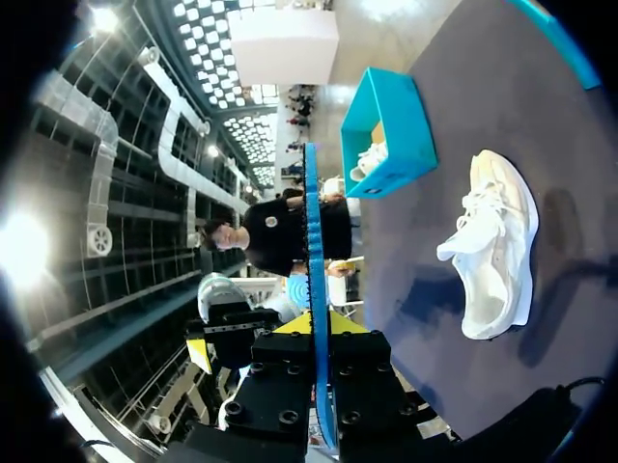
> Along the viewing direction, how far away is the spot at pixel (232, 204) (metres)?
It's about 7.588 m away.
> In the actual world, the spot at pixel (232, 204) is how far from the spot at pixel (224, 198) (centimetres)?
Estimated: 43.1 cm.
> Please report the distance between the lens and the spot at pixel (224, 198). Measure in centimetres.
Roughly 727.2 cm.
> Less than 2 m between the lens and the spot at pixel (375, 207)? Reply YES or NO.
YES
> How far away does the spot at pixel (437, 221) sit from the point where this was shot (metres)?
Roughly 0.428 m.
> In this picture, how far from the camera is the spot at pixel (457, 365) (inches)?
I'd say 12.4 in.
